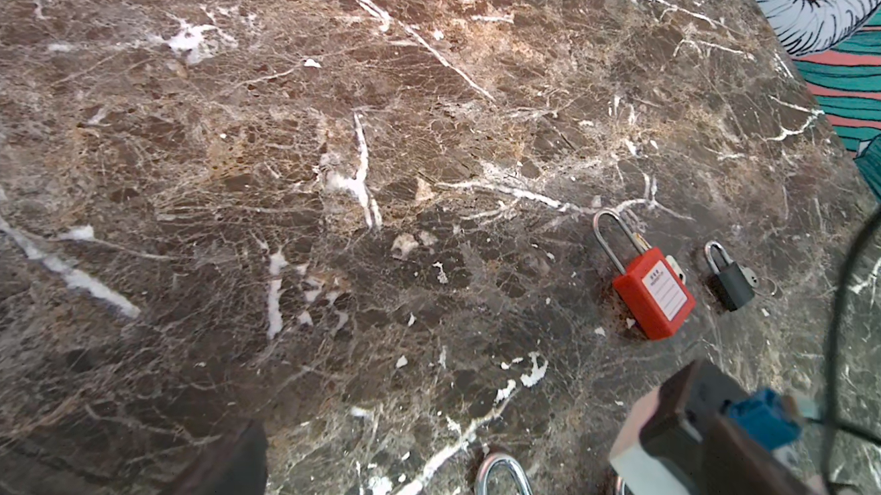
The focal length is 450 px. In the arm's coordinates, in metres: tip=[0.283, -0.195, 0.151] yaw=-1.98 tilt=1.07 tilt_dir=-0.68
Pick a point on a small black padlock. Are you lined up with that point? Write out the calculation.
Small black padlock: pixel (731, 276)
Where the gripper would land, going straight down: (336, 463)
Error right in the picture ~ 0.285 m
Error up in the picture ~ 0.119 m
Picture right, in the arm's axes = (cos(yaw), sin(yaw)) = (cos(-1.98), sin(-1.98)) = (-0.398, -0.917)
Picture up, in the arm's axes = (-sin(yaw), cos(yaw)) = (0.917, -0.398)
Move = error right * picture right + error up * picture up = 0.285 * (-0.398, -0.917) + 0.119 * (0.917, -0.398) = (-0.004, -0.309) m
New position = tip + move = (0.283, -0.195) + (-0.004, -0.309) = (0.279, -0.504) m
Distance to move = sqrt((-0.004)**2 + (-0.309)**2) = 0.309 m
Lined up (within 0.02 m)? 0.309 >= 0.02, so no
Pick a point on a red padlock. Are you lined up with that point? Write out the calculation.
Red padlock: pixel (653, 294)
Where the gripper would land, going straight down: (336, 463)
Error right in the picture ~ 0.187 m
Error up in the picture ~ 0.090 m
Picture right, in the arm's axes = (cos(yaw), sin(yaw)) = (cos(-1.98), sin(-1.98)) = (-0.398, -0.917)
Picture up, in the arm's axes = (-sin(yaw), cos(yaw)) = (0.917, -0.398)
Move = error right * picture right + error up * picture up = 0.187 * (-0.398, -0.917) + 0.090 * (0.917, -0.398) = (0.008, -0.207) m
New position = tip + move = (0.283, -0.195) + (0.008, -0.207) = (0.291, -0.402) m
Distance to move = sqrt(0.008**2 + (-0.207)**2) = 0.207 m
Lined up (within 0.02 m)? 0.207 >= 0.02, so no
